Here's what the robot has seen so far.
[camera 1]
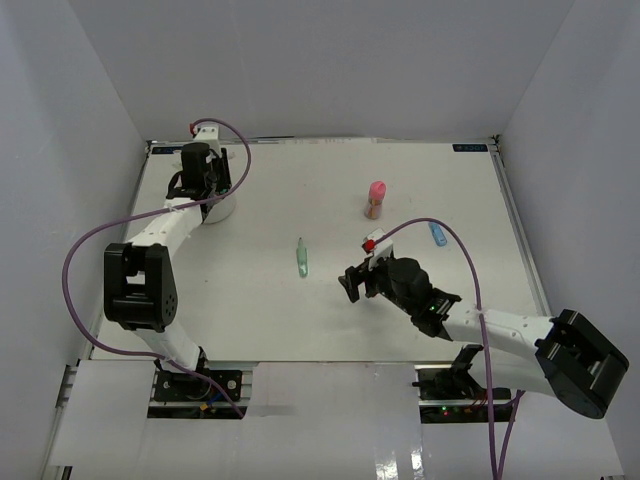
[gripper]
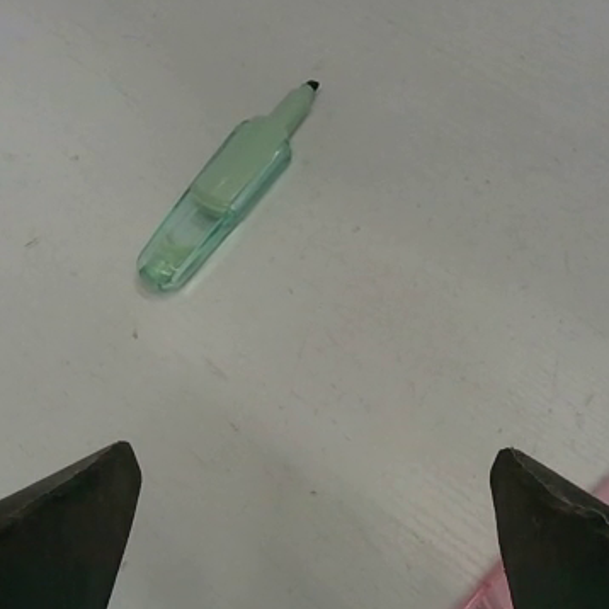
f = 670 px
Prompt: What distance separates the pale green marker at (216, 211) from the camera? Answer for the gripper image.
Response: 27.0 centimetres.

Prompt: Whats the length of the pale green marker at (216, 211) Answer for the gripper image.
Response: 11.7 centimetres.

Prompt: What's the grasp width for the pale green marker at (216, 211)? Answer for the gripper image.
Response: 2.7 centimetres.

